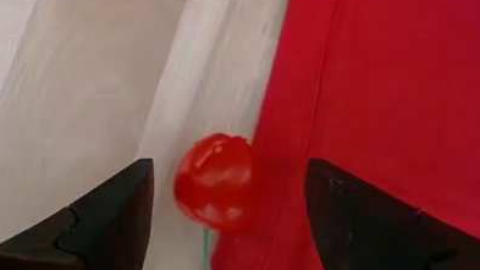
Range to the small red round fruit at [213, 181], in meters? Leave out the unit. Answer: 0.102
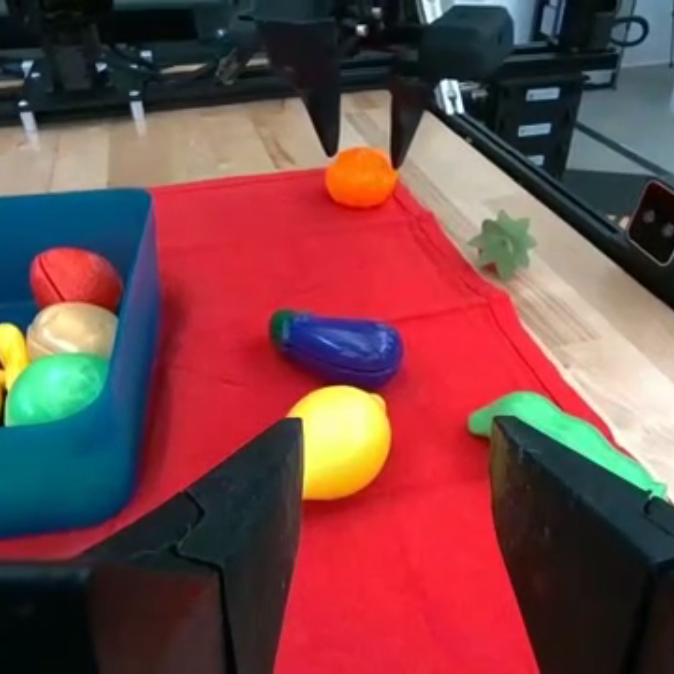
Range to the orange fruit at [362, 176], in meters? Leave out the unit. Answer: 0.446
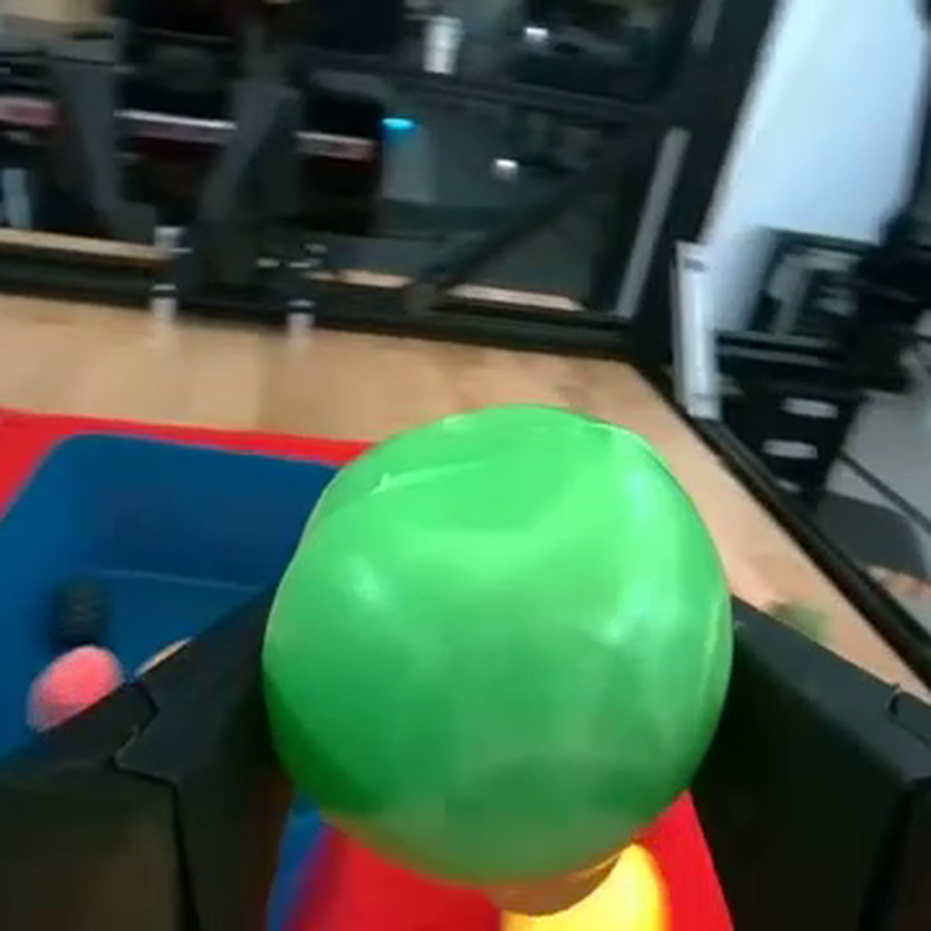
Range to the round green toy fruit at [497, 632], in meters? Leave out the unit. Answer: 0.070
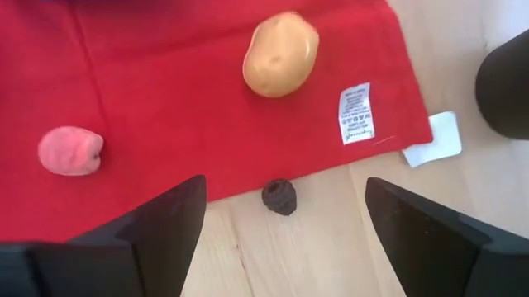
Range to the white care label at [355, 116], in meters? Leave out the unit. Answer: 0.197
